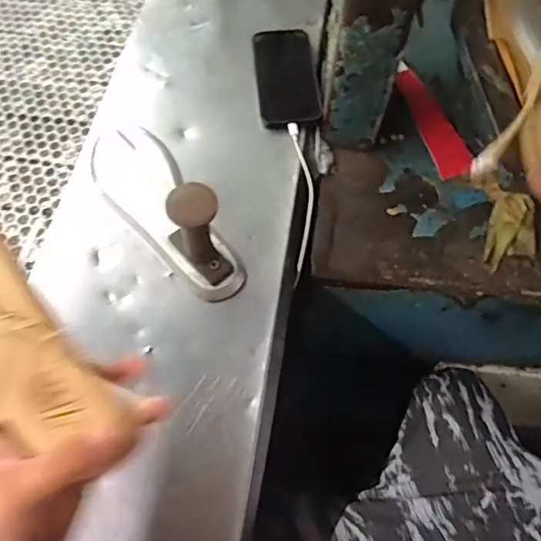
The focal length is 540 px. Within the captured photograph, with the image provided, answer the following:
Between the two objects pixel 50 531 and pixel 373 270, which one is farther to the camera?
pixel 373 270

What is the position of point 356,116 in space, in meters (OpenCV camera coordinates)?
(0.096, -0.172, 0.601)

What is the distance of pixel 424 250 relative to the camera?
1.967 feet

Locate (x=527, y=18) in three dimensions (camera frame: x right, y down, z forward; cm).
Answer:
(22.0, -21.6, 46.1)

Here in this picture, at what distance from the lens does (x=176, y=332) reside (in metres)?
0.510

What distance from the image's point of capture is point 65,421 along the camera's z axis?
1.005ft

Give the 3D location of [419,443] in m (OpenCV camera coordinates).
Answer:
(0.180, 0.208, 0.647)

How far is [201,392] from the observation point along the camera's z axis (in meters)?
0.478

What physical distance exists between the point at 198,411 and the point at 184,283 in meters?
0.128

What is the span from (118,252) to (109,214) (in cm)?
4.5

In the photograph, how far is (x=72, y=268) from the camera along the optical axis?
524mm

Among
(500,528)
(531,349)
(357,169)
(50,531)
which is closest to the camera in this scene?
(50,531)

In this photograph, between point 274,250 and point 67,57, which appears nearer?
point 274,250

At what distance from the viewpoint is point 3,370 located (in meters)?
0.307

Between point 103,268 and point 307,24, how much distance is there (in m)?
0.433

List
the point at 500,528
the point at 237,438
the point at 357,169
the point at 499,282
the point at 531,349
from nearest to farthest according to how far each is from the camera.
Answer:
the point at 237,438 < the point at 500,528 < the point at 499,282 < the point at 357,169 < the point at 531,349

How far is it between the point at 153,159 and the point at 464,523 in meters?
0.491

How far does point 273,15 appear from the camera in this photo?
73.0 centimetres

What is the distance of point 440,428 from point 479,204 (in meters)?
0.271

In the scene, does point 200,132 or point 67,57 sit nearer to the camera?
point 200,132

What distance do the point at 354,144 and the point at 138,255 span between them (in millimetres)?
287

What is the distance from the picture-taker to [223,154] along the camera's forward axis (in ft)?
1.964

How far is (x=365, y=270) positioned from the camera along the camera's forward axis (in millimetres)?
584
